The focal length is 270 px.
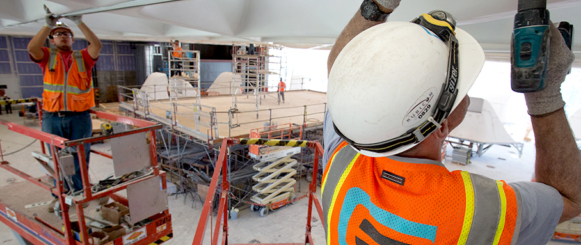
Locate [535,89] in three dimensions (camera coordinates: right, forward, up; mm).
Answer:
(803, 839, 107)

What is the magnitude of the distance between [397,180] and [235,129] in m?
7.34

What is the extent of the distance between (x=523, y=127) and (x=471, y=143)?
8.78 meters

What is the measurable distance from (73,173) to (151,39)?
11.9m

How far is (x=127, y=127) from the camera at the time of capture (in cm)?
448

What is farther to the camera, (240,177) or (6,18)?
(240,177)

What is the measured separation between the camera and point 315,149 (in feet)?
12.3

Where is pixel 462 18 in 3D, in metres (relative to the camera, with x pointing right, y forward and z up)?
(1.53, 2.28, 0.92)

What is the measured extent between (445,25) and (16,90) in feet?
75.8

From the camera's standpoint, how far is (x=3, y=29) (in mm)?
8528

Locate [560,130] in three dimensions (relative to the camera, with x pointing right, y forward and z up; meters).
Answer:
(1.03, 0.98, -0.03)

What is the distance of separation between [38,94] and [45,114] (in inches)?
720

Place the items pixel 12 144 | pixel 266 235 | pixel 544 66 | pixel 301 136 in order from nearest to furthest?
pixel 544 66 < pixel 266 235 < pixel 301 136 < pixel 12 144

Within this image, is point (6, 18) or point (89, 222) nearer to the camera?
point (89, 222)

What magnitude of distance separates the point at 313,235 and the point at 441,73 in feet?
21.8

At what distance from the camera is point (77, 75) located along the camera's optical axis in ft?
13.6

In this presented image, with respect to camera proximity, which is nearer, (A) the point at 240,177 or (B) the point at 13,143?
(A) the point at 240,177

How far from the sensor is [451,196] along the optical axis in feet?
3.02

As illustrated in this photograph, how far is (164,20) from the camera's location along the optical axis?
3.69 m

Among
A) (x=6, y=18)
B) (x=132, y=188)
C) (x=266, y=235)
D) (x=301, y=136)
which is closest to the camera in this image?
(x=132, y=188)

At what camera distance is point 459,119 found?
1102mm

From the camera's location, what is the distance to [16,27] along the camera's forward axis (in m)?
7.48

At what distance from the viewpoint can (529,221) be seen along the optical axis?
3.07 feet
